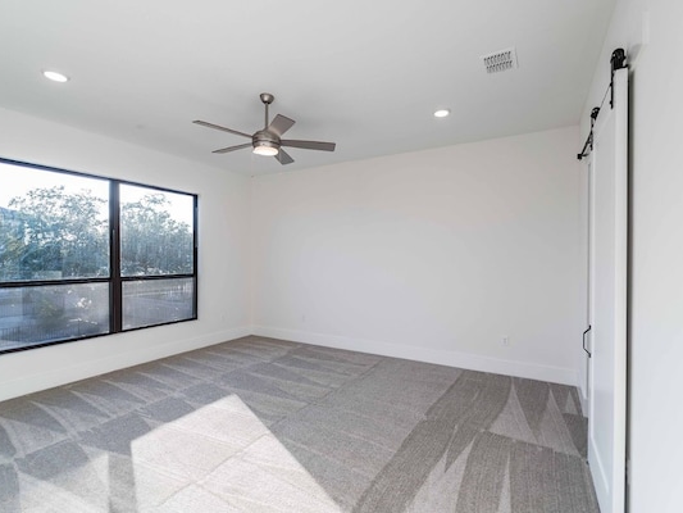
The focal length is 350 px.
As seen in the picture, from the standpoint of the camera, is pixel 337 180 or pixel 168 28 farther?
pixel 337 180

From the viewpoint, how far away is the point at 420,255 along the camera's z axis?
4744 mm

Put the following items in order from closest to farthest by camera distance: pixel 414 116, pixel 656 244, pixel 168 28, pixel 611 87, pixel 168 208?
pixel 656 244 < pixel 611 87 < pixel 168 28 < pixel 414 116 < pixel 168 208

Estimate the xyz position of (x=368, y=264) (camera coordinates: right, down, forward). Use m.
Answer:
(0.41, 0.12, 5.17)

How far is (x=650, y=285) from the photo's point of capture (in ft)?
4.50

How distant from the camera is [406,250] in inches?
191

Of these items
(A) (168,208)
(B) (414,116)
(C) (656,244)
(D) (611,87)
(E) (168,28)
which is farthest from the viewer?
(A) (168,208)

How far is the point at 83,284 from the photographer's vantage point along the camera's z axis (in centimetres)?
423

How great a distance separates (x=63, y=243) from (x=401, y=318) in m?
4.18

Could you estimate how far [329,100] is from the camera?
3232mm

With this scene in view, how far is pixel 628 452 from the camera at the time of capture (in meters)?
1.61

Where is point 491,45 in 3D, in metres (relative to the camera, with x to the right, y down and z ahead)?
(1.02, -1.44, 2.35)

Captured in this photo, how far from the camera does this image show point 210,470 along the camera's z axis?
93.1 inches

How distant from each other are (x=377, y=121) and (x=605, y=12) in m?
2.06

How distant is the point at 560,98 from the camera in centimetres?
311

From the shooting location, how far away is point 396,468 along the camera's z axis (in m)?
2.37

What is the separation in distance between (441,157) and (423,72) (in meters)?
2.00

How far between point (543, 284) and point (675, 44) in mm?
3258

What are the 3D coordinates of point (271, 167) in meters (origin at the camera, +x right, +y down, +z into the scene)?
(-1.12, -1.43, 5.66)

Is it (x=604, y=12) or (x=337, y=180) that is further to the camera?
(x=337, y=180)

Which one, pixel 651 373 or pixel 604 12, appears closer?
pixel 651 373

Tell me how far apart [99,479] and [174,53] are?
114 inches

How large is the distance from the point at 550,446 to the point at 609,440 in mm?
980
